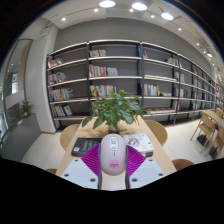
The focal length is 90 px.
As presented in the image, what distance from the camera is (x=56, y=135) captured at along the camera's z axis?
1.930 metres

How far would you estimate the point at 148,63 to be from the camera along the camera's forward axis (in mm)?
1781

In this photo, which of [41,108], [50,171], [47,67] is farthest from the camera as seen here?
[41,108]

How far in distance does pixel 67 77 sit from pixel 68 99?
1.895 feet

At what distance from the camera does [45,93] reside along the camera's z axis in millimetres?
1608

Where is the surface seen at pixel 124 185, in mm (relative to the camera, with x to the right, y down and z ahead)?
(59, 354, 300)

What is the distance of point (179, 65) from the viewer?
1465mm

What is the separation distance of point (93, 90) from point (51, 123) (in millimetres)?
1914

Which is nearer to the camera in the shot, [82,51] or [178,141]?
[178,141]

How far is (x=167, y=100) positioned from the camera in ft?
7.035

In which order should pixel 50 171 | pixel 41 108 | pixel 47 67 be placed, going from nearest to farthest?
pixel 50 171 → pixel 47 67 → pixel 41 108

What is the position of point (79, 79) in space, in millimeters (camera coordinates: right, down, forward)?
(-679, -670, 1646)

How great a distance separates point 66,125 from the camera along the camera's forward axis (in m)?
2.342

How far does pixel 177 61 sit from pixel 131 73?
1.405 m

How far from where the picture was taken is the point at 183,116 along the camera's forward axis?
7.558ft

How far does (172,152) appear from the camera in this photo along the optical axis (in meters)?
1.222

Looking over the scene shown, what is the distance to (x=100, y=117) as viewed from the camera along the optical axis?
57.1 cm

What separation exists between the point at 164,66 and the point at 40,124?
3800 mm

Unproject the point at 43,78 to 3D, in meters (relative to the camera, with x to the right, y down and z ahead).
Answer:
(-1.623, -0.785, 1.454)

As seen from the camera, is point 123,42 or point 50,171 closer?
point 50,171

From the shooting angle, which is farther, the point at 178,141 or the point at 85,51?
the point at 85,51

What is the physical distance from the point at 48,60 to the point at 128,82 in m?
2.104

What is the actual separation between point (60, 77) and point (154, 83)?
2288mm
